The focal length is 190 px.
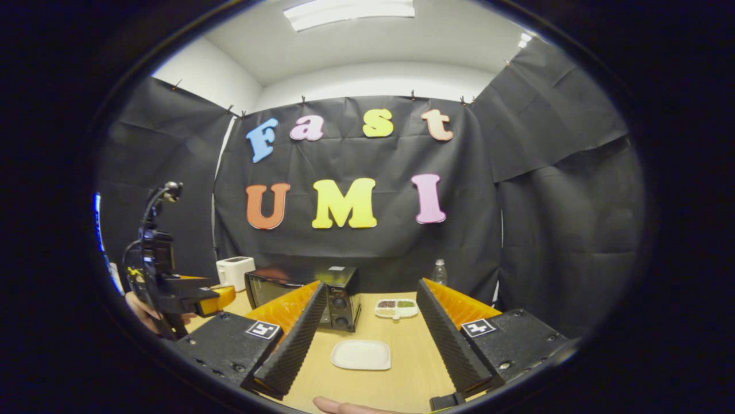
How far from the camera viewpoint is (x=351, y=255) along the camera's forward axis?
94.8cm

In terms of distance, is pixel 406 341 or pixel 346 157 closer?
pixel 406 341

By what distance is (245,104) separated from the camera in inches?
54.27

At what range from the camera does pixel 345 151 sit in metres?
1.07

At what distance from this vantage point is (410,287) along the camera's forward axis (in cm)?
89.6

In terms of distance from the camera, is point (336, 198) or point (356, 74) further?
point (356, 74)

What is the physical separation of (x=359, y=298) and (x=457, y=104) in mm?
1598

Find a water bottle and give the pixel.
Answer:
(439,271)

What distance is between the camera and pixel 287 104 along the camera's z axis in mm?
1140

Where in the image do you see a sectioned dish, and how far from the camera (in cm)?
(395, 307), 59.4 cm

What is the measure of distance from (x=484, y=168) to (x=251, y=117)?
1802 millimetres

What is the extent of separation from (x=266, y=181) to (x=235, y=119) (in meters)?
0.80

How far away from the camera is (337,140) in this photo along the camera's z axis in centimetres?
108.6

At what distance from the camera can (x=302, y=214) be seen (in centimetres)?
100.4

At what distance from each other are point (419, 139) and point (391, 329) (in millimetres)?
1127

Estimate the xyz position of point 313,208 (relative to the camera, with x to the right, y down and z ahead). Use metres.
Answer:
(-0.317, -0.017, 1.011)

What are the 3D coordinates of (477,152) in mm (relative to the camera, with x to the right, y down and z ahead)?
(718, -439, 1013)

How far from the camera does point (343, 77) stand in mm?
1399

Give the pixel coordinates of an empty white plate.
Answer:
[361, 355]

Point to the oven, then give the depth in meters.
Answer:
[343, 299], 0.445 meters

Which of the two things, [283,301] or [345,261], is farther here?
[345,261]
